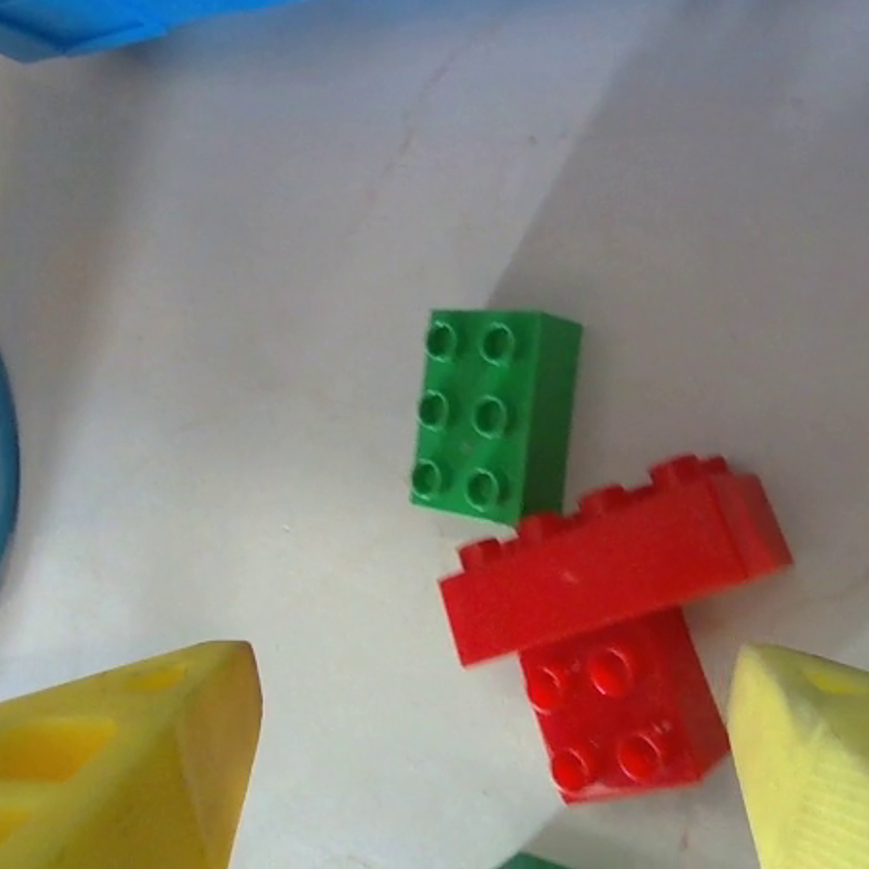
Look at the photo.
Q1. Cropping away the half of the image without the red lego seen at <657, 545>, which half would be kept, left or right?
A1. right

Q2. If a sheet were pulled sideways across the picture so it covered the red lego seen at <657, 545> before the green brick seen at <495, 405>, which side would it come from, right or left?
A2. right

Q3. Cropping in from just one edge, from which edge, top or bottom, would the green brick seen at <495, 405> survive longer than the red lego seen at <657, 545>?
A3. bottom

